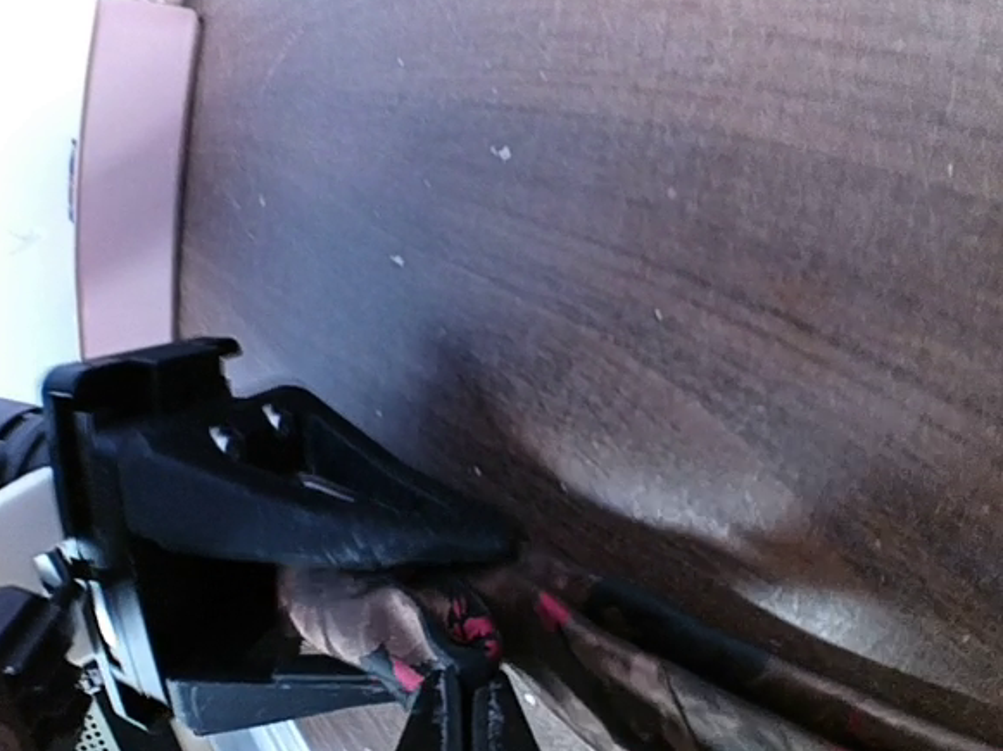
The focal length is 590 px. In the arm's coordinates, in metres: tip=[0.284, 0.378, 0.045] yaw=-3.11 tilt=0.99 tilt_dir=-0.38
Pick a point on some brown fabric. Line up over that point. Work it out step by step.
Brown fabric: pixel (682, 703)
Spot straight below the gripper: (537, 666)
Error right in the image: about 0.029 m
Error up in the image: about 0.002 m
Image right, in the arm's axes = (cos(yaw), sin(yaw)) = (cos(-3.11), sin(-3.11)) = (-1.000, -0.032)
Image up, in the arm's axes = (-sin(yaw), cos(yaw)) = (0.032, -1.000)
Move = error right * image right + error up * image up = 0.029 * (-1.000, -0.032) + 0.002 * (0.032, -1.000) = (-0.029, -0.003) m
Target = tip + move = (0.284, 0.378) + (-0.029, -0.003) = (0.255, 0.375) m
Length of the move = sqrt((-0.029)^2 + (-0.003)^2) = 0.029 m
Lined up before moving (within 0.02 m)? 0.029 >= 0.02, so no
